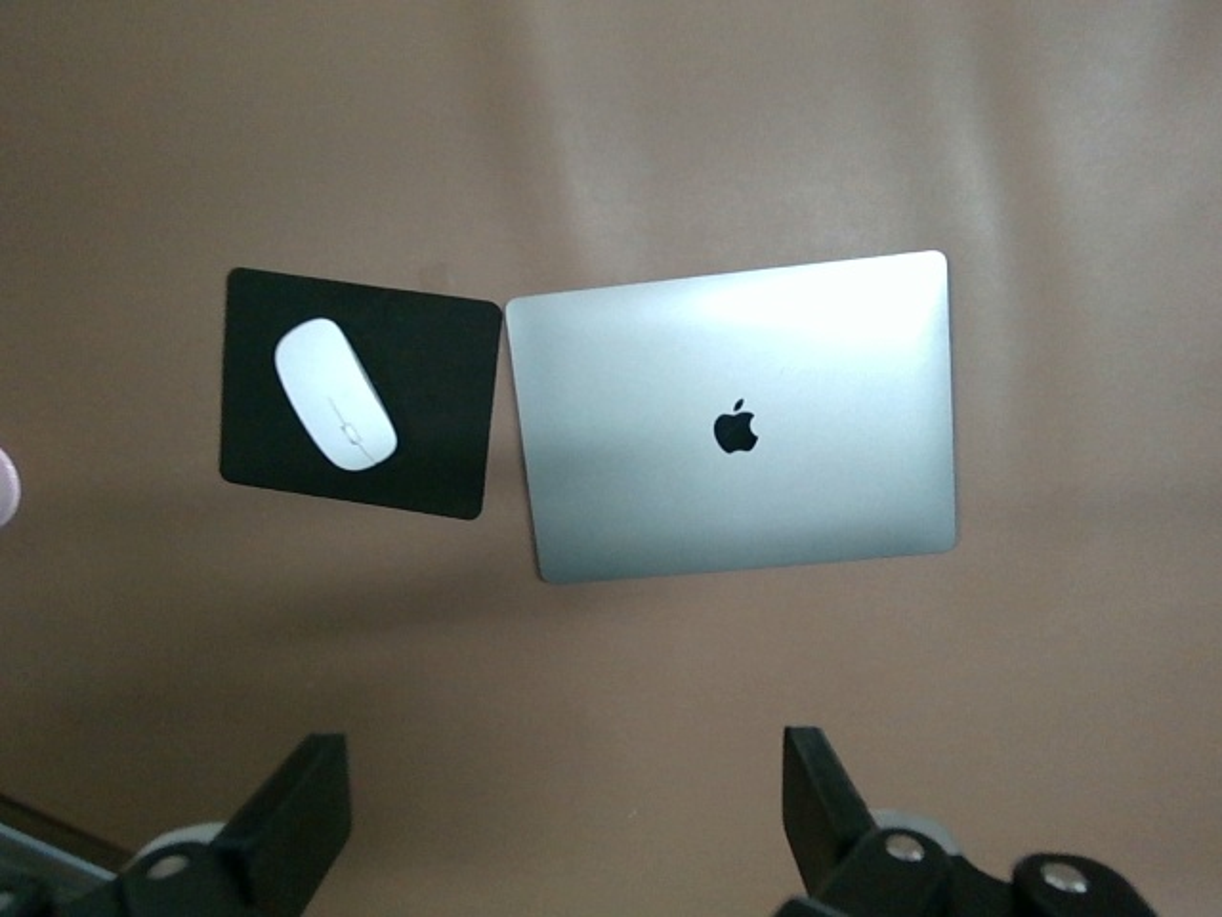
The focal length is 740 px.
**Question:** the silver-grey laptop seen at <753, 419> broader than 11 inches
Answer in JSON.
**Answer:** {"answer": false}

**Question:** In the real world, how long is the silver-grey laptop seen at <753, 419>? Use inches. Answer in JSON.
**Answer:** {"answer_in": 12}

